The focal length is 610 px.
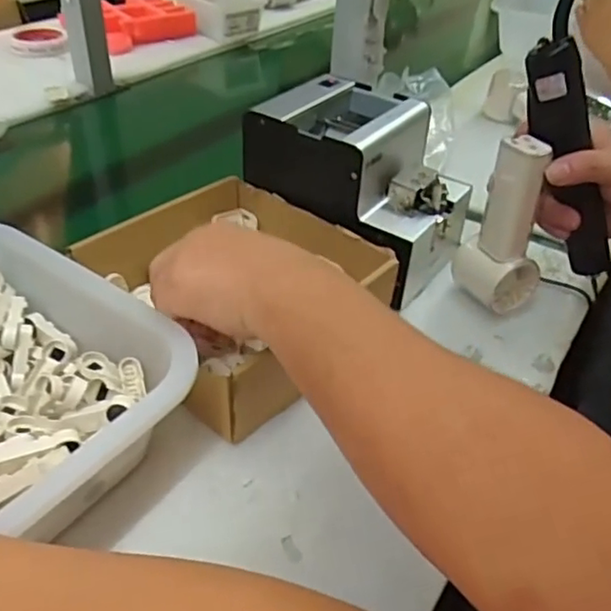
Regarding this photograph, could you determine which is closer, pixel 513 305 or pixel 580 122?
pixel 580 122

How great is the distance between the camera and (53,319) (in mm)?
456

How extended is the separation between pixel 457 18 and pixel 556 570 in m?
2.126

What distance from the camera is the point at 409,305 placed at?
0.566m

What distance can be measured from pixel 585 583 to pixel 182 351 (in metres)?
0.246

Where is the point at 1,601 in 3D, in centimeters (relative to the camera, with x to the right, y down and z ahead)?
(-12.2, 11.9, 24.4)

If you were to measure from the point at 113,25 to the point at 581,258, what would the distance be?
884 mm

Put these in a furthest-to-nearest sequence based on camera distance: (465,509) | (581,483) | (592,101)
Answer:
(592,101) > (465,509) > (581,483)

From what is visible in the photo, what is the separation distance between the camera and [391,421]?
28.2cm

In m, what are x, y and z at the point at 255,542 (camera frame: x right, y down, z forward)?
(-0.031, 0.146, 0.374)

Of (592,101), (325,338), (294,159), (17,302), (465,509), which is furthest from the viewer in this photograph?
(592,101)

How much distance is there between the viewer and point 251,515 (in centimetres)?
38.7

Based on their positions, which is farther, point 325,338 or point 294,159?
point 294,159

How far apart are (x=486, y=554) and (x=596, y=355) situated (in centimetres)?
50.6

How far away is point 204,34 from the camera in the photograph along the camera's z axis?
3.633 feet

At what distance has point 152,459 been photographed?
16.67 inches

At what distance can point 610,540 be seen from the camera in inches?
8.66

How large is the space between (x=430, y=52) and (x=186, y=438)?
1.957m

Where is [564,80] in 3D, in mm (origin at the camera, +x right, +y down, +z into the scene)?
(196, -170, 459)

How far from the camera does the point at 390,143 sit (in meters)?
0.527

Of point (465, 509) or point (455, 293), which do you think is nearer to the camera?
point (465, 509)

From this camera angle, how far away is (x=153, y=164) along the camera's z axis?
39.60 inches

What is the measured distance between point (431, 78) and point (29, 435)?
60.4cm
